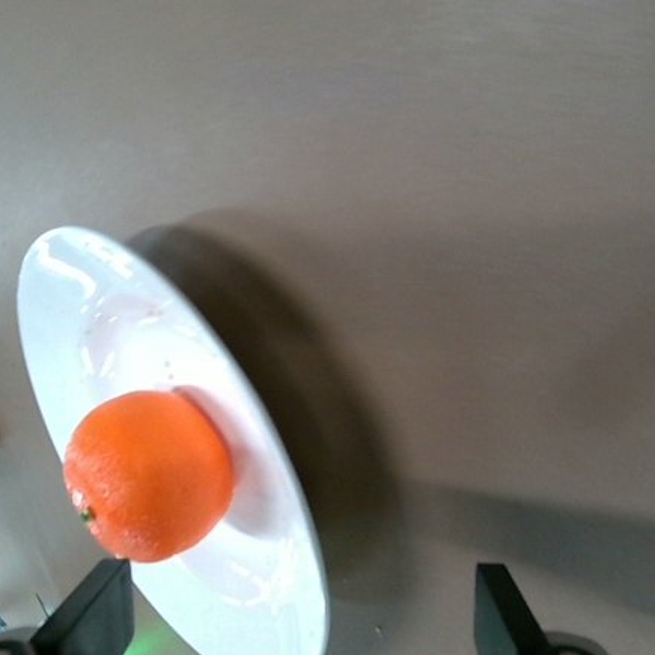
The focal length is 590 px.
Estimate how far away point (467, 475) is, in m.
0.174
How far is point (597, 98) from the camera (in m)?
0.114
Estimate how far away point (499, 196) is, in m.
0.135
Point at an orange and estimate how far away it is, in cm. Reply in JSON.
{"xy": [148, 467], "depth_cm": 22.7}
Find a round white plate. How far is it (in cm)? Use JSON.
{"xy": [107, 330], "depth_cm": 28.2}
